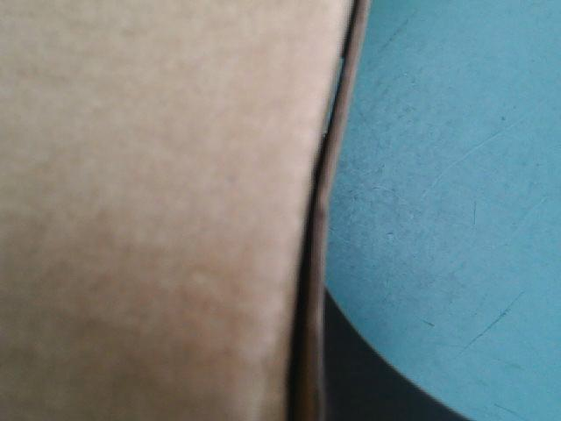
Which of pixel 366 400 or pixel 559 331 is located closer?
pixel 366 400

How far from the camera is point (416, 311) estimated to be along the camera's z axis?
0.23 m

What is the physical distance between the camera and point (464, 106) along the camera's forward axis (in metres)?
0.25

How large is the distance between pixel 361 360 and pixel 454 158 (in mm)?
189

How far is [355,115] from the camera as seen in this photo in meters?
0.25

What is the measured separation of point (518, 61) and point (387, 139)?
8.8 cm

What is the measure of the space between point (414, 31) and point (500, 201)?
111 millimetres

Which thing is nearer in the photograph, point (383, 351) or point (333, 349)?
point (333, 349)

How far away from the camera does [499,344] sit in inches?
8.69

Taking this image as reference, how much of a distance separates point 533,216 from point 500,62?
0.09 metres

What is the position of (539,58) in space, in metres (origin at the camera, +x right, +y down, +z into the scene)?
(0.149, -0.075, 0.250)

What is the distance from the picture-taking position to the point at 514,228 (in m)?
0.23

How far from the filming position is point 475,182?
0.783ft

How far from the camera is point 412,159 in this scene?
9.60 inches

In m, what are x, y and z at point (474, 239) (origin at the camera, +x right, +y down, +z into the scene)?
(0.104, 0.026, 0.232)

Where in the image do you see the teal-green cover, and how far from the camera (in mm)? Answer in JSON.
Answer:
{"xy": [455, 174], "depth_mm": 240}

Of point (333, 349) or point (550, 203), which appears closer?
point (333, 349)

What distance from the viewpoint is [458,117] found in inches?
9.72
